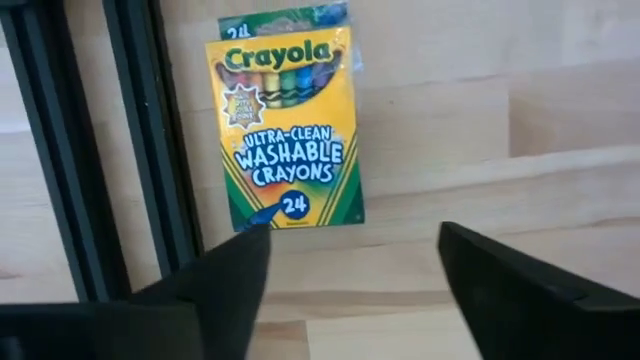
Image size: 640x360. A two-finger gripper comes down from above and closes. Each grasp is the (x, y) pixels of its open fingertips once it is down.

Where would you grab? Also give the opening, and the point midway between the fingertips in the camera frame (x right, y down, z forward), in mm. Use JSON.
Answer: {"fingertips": [[215, 140], [371, 125]], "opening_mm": 90, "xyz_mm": [-18, -29, 185]}

